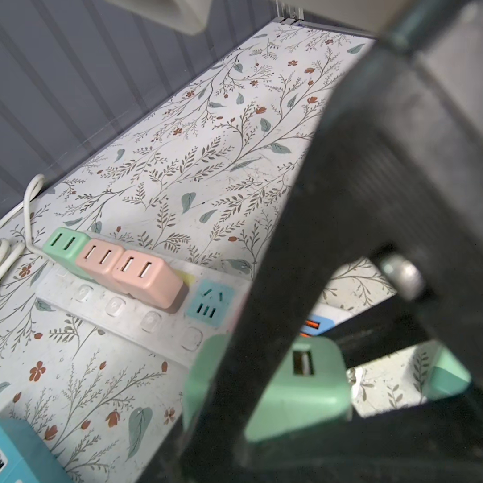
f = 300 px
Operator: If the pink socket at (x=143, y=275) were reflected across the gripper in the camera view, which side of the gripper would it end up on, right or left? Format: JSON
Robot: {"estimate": "right"}
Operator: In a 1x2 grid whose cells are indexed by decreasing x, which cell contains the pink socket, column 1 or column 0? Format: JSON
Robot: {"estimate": "column 1"}
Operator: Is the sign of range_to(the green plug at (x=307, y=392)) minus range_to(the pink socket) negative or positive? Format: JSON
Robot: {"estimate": "negative"}
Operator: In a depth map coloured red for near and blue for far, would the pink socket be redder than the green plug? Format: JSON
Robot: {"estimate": "no"}
